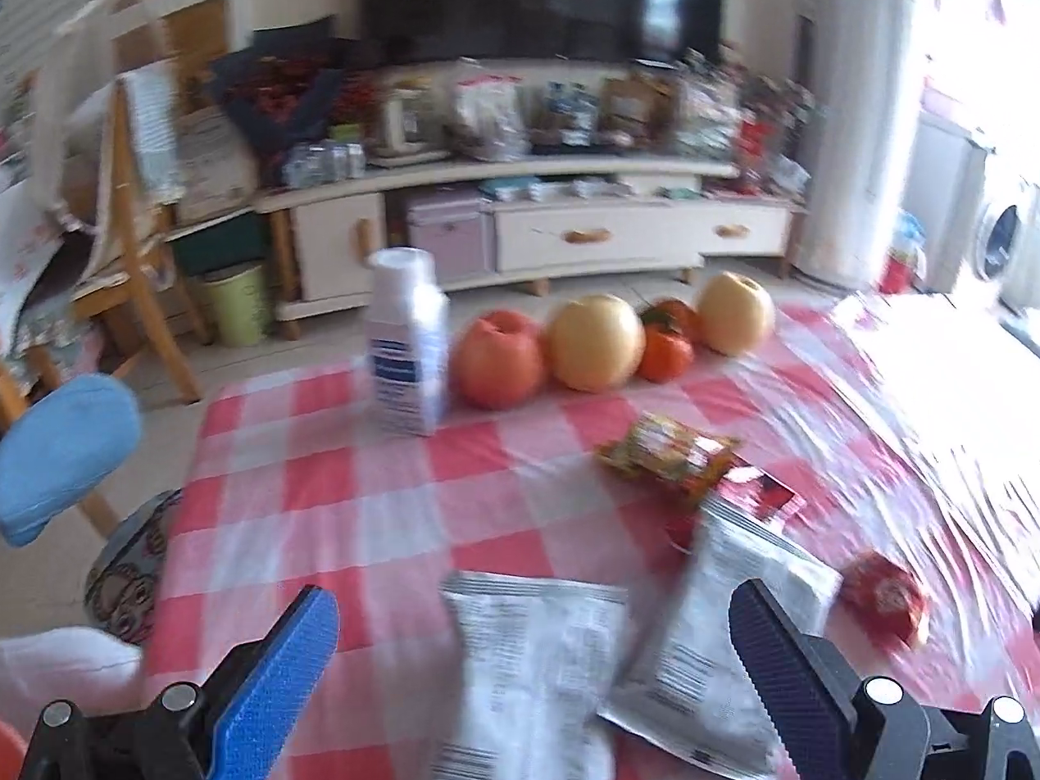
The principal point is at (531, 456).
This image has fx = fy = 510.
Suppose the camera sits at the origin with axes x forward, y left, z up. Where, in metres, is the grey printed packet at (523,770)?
(0.184, 0.006, -0.137)
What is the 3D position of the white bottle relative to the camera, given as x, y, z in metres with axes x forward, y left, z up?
(0.311, 0.083, 0.091)
